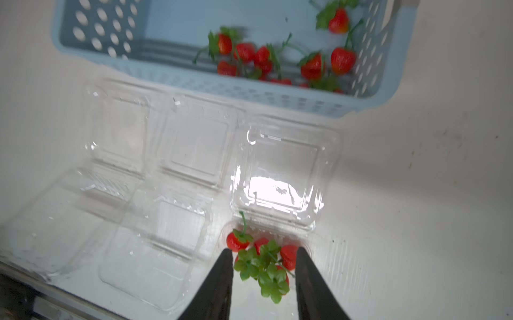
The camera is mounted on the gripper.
Horizontally, the blue basket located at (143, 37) is offset from the gripper to the left.
Compared with the jaws, the red strawberry located at (289, 250) is off to the right.
Counting only the direction the gripper points, the blue basket is ahead of the jaw tips by 22.3 cm.
To point right at the blue basket, the image-frame shift for the gripper is up.
